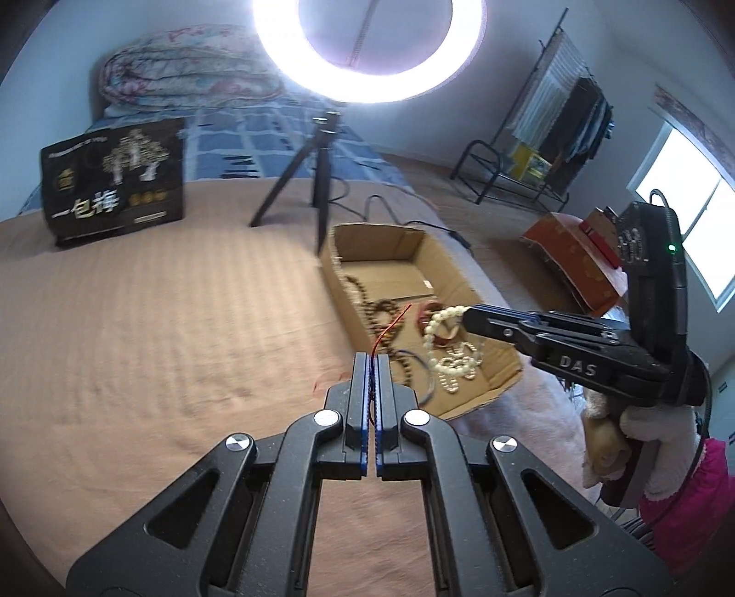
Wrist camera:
I'd like the distance from the camera to the spot at pixel (219,207). Report lengths in m. No need to be exact. 0.39
I'd like the distance from the camera to the clothes rack near (565,120). Report lengths in m. No need to be exact. 1.46
I'd like the distance from the camera to the spot at pixel (498,383). Report lengths in m. No need to be exact. 0.32
I'd like the distance from the camera to the cardboard box near (438,271). Report lengths in m. No need to be exact. 0.41
I'd like the distance from the camera to the spot at pixel (194,278). Report lengths in m. No need to be exact. 0.29
I'd like the distance from the camera to the spot at pixel (252,102). Report lengths in m. No need to be exact. 0.80
